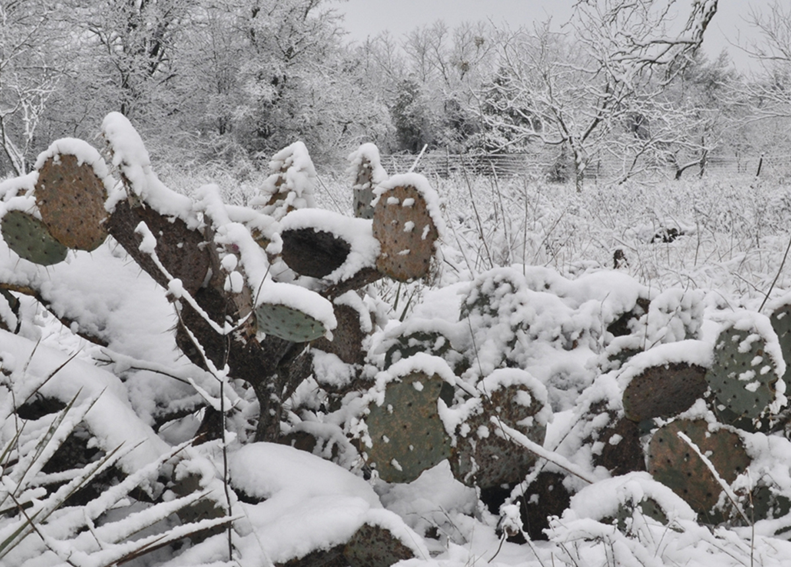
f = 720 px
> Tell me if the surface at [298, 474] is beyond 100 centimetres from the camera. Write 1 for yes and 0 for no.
1
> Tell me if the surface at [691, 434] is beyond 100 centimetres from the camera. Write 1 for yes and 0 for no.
1
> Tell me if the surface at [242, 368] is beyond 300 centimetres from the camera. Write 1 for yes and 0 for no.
0
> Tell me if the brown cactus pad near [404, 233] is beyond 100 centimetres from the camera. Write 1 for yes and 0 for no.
1
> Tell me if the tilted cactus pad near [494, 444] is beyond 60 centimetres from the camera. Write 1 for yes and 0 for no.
1
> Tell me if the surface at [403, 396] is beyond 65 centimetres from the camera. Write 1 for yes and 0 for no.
1
